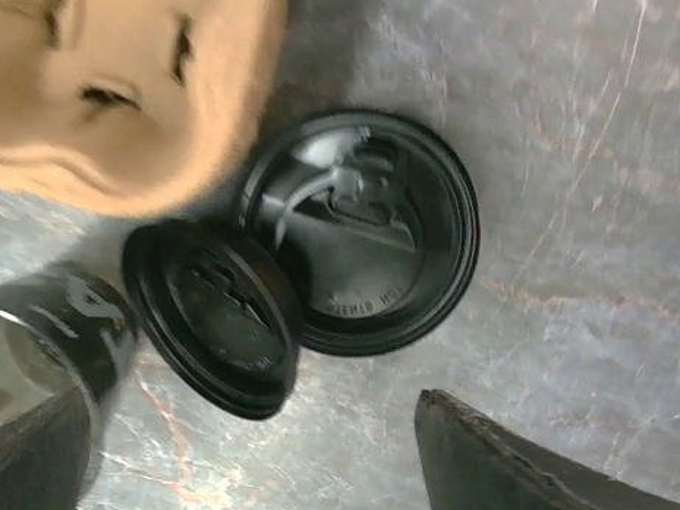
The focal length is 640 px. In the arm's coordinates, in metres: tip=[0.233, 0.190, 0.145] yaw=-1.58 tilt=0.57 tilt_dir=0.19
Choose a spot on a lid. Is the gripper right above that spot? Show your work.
Lid: pixel (356, 191)
Spot straight below the gripper: (284, 294)
Error right in the image ≈ 0.026 m
Error up in the image ≈ 0.037 m
Image right, in the arm's axes = (cos(yaw), sin(yaw)) = (cos(-1.58), sin(-1.58)) = (-0.009, -1.000)
Image up, in the arm's axes = (-sin(yaw), cos(yaw)) = (1.000, -0.009)
Move = error right · image right + error up · image up = 0.026 · (-0.009, -1.000) + 0.037 · (1.000, -0.009) = (0.037, -0.026) m
New position = tip + move = (0.233, 0.190) + (0.037, -0.026) = (0.270, 0.164) m
Length of the move = √(0.037² + (-0.026)²) = 0.045 m
Lined up (within 0.02 m)? 0.045 ≥ 0.02, so no
